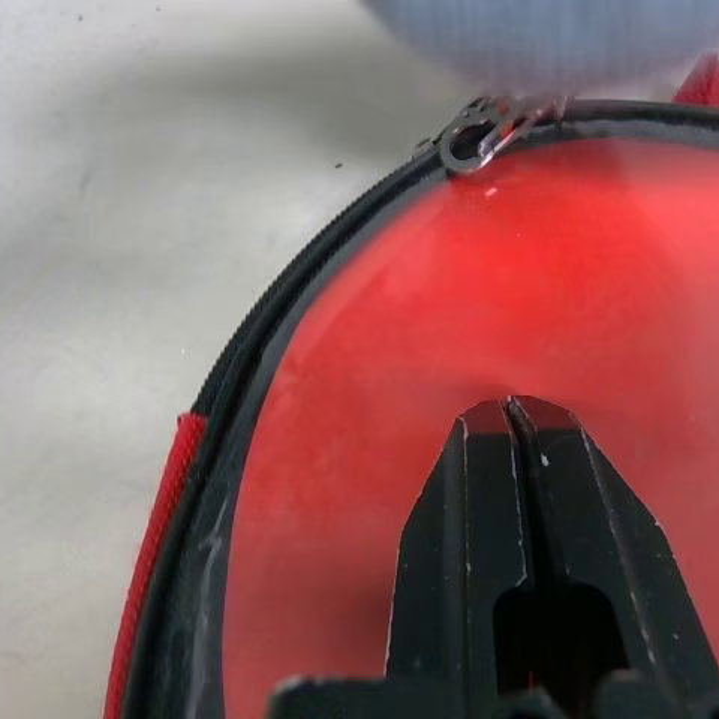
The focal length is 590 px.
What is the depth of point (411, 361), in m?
0.11
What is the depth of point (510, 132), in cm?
12.6
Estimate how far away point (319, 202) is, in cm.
14.7
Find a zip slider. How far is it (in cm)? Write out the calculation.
Pixel: (505, 119)
Endpoints: (441, 157), (535, 99)
Size in the image = sqrt((535 - 441)^2 + (157 - 99)^2) = 110 px
Actual size ≈ 2.5 cm
Distance from the camera = focal length * actual size / size in the image = 590 * 2.5 / 110 = 13.4 cm
